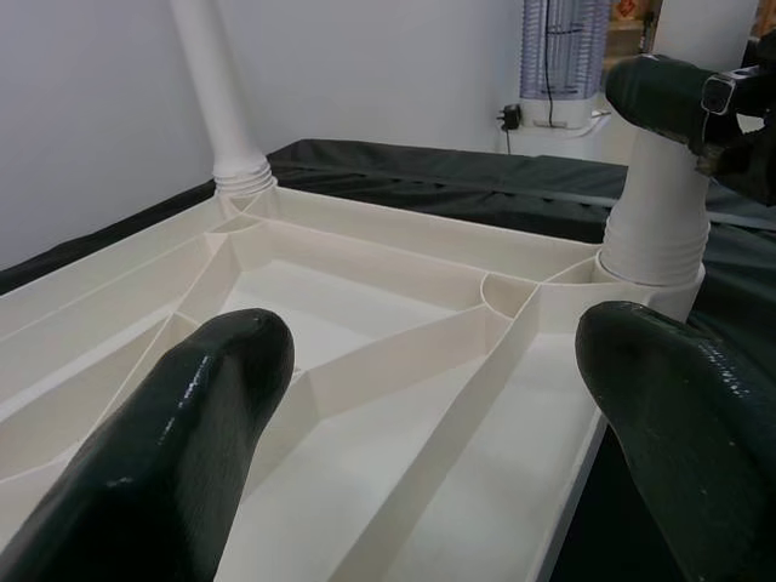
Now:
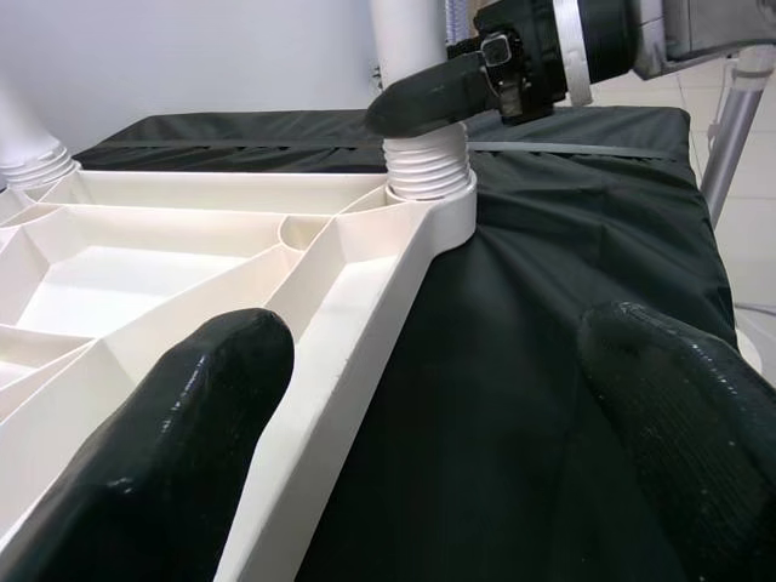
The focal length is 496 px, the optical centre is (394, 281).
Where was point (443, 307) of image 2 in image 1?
hidden
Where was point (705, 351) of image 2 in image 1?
on the gripper
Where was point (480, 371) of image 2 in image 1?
hidden
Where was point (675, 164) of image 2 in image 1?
out of view
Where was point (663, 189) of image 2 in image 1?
out of view
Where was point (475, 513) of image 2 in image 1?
out of view
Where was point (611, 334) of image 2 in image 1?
on the gripper
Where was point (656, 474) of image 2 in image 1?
on the gripper
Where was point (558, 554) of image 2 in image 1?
out of view
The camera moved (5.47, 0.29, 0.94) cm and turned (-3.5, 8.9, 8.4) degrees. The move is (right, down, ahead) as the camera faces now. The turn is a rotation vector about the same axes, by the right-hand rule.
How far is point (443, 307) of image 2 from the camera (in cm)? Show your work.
In image 1: hidden, so can't triangulate
Depth ≈ 24.4 cm
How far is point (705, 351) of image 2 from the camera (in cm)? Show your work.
In image 1: it moves with the camera, so can't triangulate
Depth ≈ 6.8 cm
